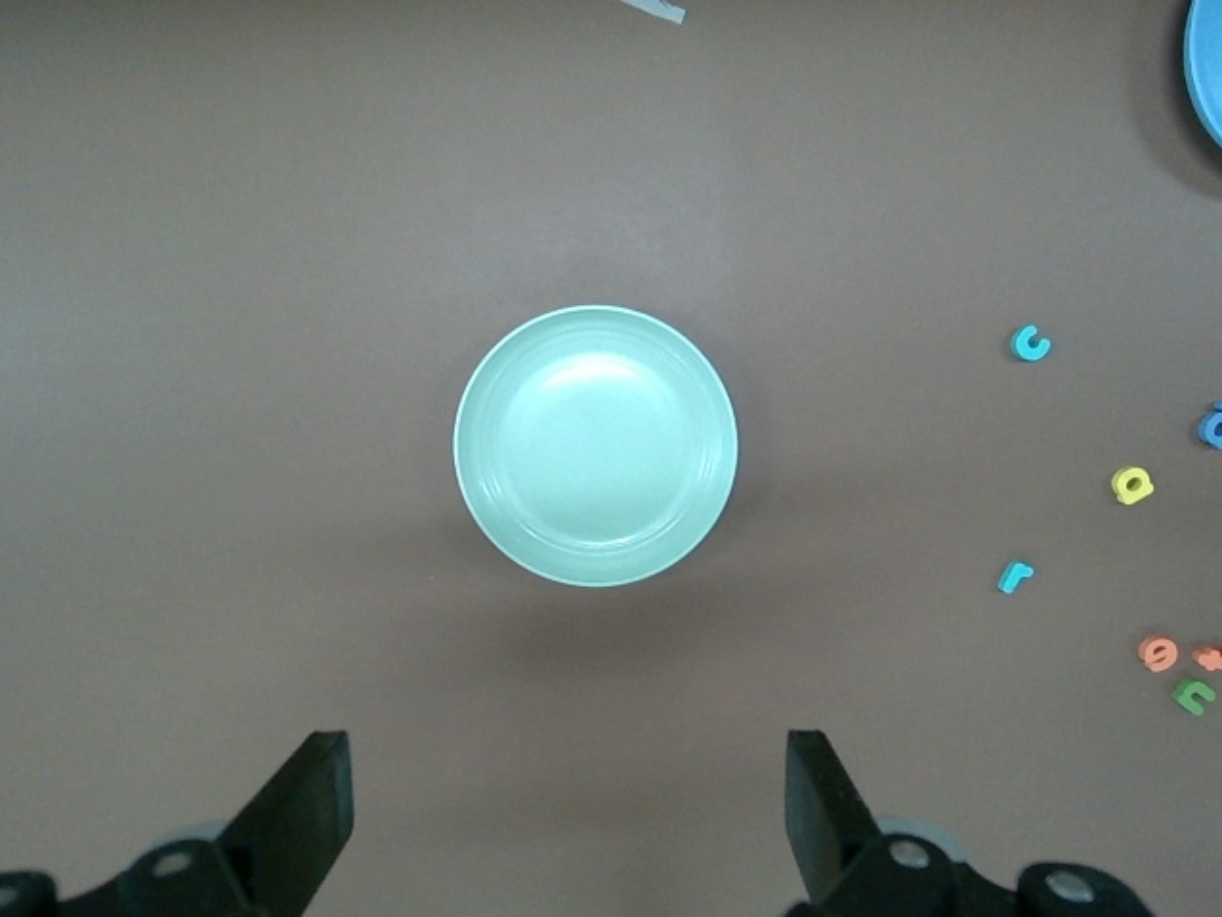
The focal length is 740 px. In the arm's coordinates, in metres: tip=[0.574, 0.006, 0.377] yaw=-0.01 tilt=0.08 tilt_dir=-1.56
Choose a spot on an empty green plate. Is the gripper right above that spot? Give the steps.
Empty green plate: pixel (596, 446)
Where the gripper would land: (602, 467)
Error right in the picture ≈ -0.004 m
Error up in the picture ≈ 0.015 m
Picture right, in the arm's axes = (cos(yaw), sin(yaw)) = (cos(-0.01), sin(-0.01)) = (1.000, -0.010)
Picture up, in the arm's axes = (-sin(yaw), cos(yaw)) = (0.010, 1.000)
Move = error right × picture right + error up × picture up = -0.004 × (1.000, -0.010) + 0.015 × (0.010, 1.000) = (-0.004, 0.015) m
Target = tip + move = (0.574, 0.006) + (-0.004, 0.015) = (0.570, 0.021) m
Distance to move = √((-0.004)² + 0.015²) = 0.016 m
Lined up (within 0.02 m)? 0.016 < 0.02, so yes
